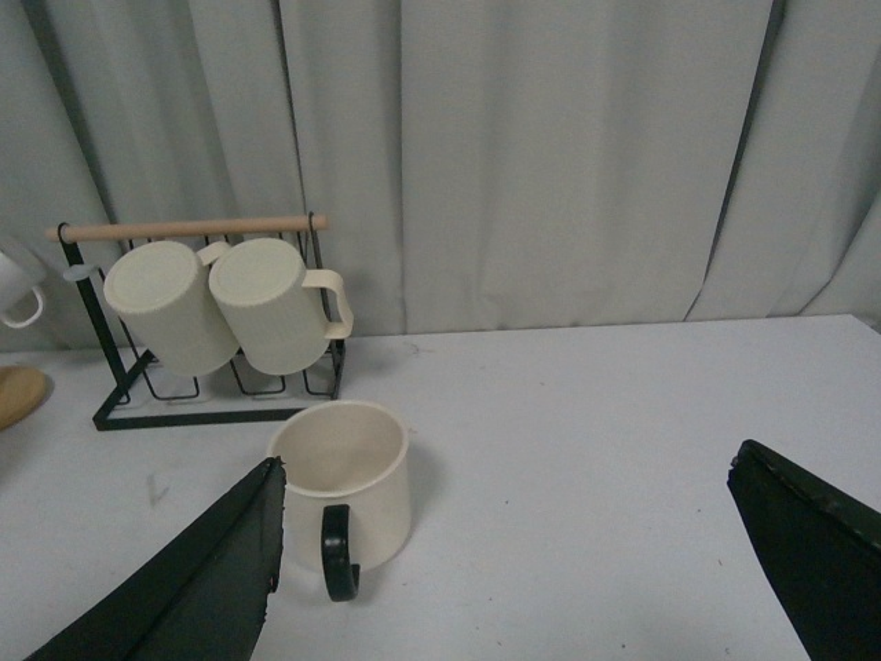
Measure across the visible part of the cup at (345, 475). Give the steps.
True size ≈ 12.0 cm
Endpoints: (328, 402), (367, 568)
Size in the image = √((367 - 328)² + (568 - 402)²) = 171 px
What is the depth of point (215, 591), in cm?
7.4
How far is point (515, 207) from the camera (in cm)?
55.7
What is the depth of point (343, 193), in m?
0.527
